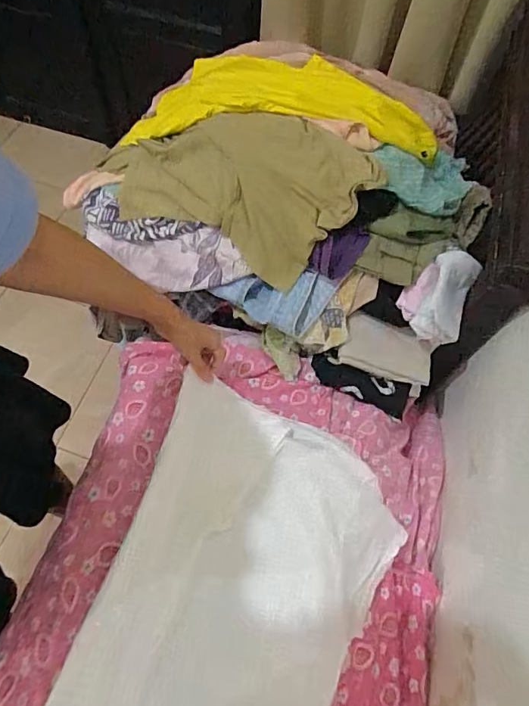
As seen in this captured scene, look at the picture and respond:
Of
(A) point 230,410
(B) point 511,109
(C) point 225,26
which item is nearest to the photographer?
(A) point 230,410

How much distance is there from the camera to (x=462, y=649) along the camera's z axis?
0.568 meters

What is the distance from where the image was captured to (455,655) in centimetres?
57.4

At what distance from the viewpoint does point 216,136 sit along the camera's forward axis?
0.723 m

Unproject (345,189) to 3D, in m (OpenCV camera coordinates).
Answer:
(0.115, -0.237, 0.651)

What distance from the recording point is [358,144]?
686mm

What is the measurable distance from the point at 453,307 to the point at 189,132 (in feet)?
1.657

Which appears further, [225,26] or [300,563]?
[225,26]

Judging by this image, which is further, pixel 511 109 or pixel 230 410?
pixel 511 109

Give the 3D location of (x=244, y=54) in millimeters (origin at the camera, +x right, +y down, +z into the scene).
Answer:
(-36, -585, 849)

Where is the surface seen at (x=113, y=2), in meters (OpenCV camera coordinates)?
(-0.462, -1.083, 1.309)

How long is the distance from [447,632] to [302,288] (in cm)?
45.4

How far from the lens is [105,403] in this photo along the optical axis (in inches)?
51.83

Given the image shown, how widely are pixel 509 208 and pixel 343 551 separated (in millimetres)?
535

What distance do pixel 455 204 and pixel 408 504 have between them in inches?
18.47

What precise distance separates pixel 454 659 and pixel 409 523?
169 millimetres

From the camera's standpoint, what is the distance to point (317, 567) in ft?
1.912

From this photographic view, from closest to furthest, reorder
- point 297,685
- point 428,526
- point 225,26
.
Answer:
1. point 297,685
2. point 428,526
3. point 225,26

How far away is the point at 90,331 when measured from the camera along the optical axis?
4.227 ft

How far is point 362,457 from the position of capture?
0.677m

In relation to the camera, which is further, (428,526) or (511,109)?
(511,109)

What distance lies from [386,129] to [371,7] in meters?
0.608

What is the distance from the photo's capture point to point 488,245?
709 millimetres
